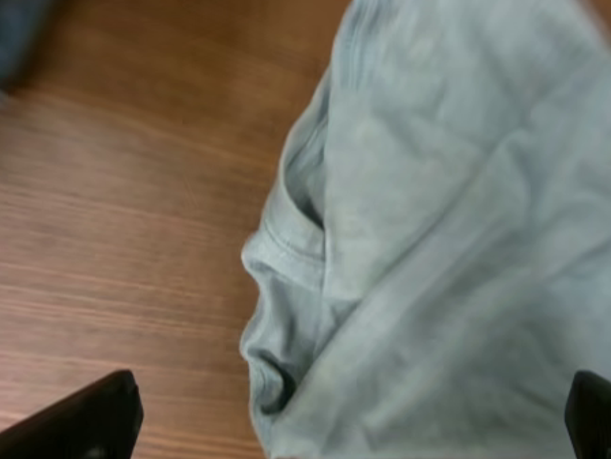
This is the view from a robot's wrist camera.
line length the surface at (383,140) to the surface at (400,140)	8 mm
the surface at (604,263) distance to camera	215 mm
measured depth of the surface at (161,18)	180 mm
